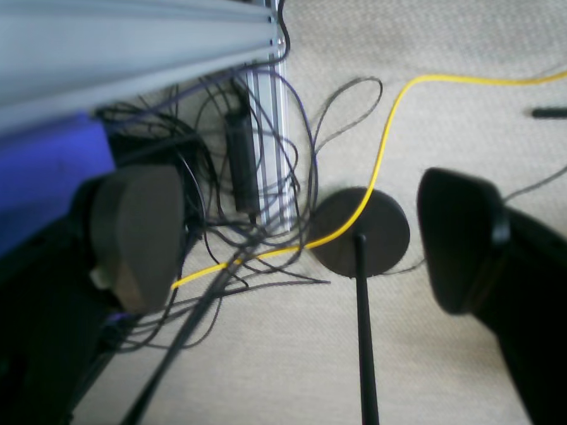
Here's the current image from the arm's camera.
Judging by depth only, is the grey aluminium rail at pixel (50, 38) nearer to the viewer than point (562, 202)? Yes or no?
=> yes
Distance of point (469, 118) from camera < 200 cm? Yes or no?
=> yes
How far away from the viewer does the beige carpet floor at pixel (492, 45) sit?
=> 55 cm
Need the farther of point (256, 314) and point (119, 81) from the camera.
=> point (256, 314)
Can you tell how far point (357, 367) is from the camera?
=> 101 cm
What is the distance between the camera and point (279, 376)?
=> 109 cm
distance camera point (476, 249)
=> 7 cm
Now find how far point (357, 367) is from point (279, 376).
=> 25 cm
